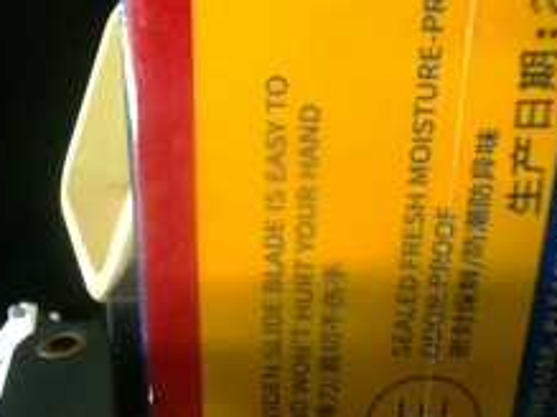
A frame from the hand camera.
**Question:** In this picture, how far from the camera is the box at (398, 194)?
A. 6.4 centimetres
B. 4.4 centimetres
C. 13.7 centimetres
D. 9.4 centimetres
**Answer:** A.

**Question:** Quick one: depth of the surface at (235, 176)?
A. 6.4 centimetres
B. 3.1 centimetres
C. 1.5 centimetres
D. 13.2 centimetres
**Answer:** A.

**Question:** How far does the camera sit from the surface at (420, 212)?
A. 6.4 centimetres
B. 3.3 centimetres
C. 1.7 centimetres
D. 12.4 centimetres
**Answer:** A.

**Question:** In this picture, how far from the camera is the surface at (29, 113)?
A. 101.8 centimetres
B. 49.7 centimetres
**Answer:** A.

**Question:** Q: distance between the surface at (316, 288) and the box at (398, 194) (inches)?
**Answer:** 0.6 inches

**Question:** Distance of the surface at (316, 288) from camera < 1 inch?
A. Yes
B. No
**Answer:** B.

